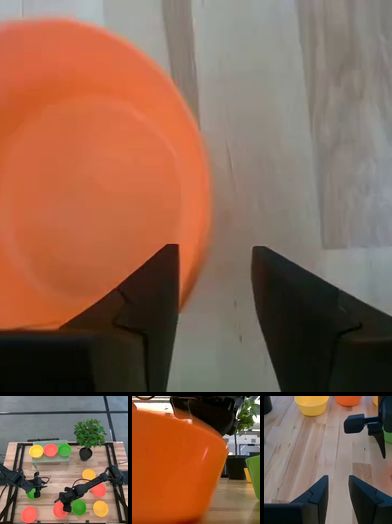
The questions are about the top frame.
**how far forward must the claw go to be level with the bowl near x=40, y=187
(Unit: centimetres) Just the number.**
5.0

**The bowl near x=40, y=187 - right of the hand or not?**
no

